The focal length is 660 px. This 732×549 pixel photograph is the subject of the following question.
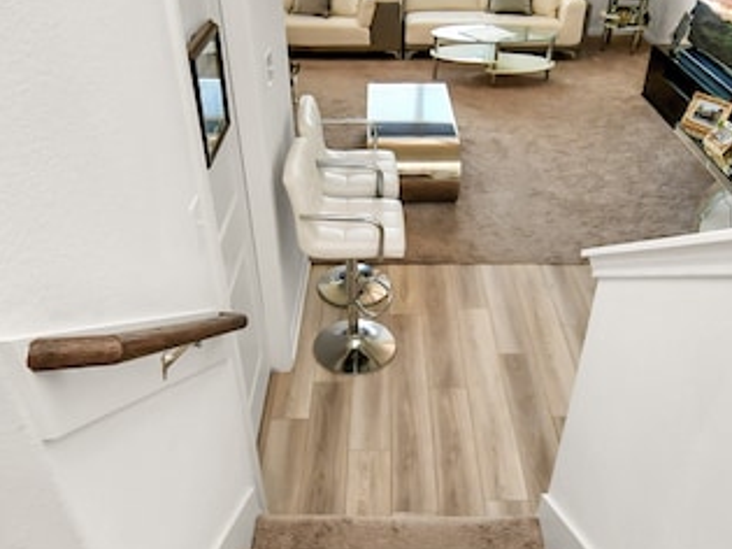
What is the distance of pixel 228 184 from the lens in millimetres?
2359

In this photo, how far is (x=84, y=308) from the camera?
3.37ft

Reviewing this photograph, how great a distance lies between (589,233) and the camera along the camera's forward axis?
4173 millimetres

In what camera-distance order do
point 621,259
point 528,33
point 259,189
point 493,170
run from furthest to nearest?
point 528,33
point 493,170
point 259,189
point 621,259

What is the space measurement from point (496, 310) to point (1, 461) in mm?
2940

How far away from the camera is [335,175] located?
3.45 metres

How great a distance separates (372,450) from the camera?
2771 millimetres

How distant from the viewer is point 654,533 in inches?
53.1

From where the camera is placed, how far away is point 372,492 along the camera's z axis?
2597 mm

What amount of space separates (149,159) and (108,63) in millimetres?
237

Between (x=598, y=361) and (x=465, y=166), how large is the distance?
3.38m

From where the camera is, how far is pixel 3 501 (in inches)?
37.2

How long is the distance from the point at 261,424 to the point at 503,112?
3.91 m

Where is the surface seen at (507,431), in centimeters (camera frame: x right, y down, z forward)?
(63, 69, 285)

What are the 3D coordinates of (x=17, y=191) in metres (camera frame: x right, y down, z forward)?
(-0.43, -0.10, 0.83)

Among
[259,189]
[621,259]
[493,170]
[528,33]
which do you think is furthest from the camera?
[528,33]

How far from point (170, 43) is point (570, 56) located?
6.25 meters

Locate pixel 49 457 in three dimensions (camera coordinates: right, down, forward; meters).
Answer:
(-0.43, 0.25, 0.91)

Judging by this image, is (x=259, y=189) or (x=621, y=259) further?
(x=259, y=189)

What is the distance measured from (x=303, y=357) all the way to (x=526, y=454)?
3.81 feet

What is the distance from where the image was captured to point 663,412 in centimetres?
132

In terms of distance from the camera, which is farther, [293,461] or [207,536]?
[293,461]

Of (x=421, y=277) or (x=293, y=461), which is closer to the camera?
(x=293, y=461)
